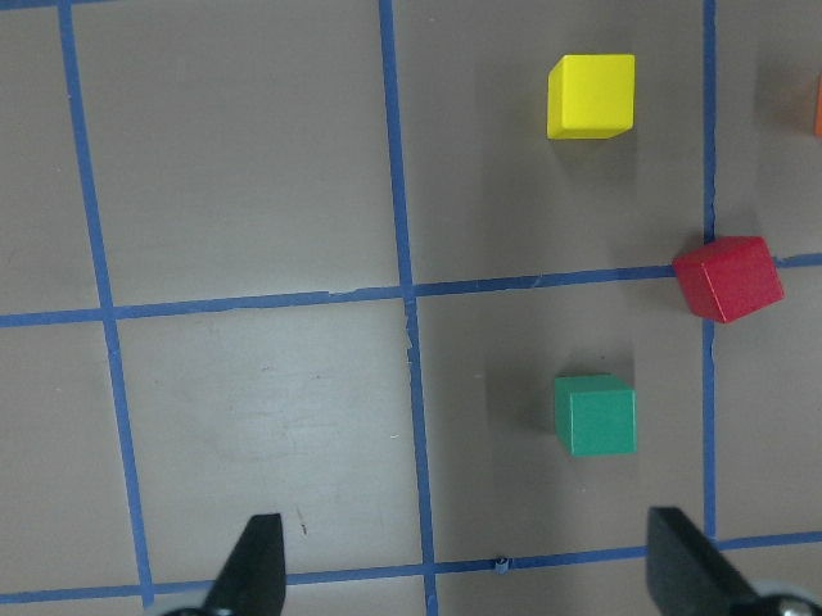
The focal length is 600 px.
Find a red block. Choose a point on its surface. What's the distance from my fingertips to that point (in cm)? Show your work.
Where the fingertips would meet: pixel (460, 523), depth ~ 16.0 cm
Red block: pixel (728, 279), depth ~ 42.7 cm
Ahead = object depth - fingertip depth = 42.7 - 16.0 = 26.7 cm
Right of the fingertips ~ 21.3 cm
Down from the fingertips ~ -8.0 cm
Distance = sqrt(ahead**2 + right**2 + down**2) = sqrt(26.7**2 + 21.3**2 + (-8.0)**2) = 35.1 cm
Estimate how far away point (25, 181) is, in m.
0.46
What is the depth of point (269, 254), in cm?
46.9
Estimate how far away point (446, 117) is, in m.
0.46
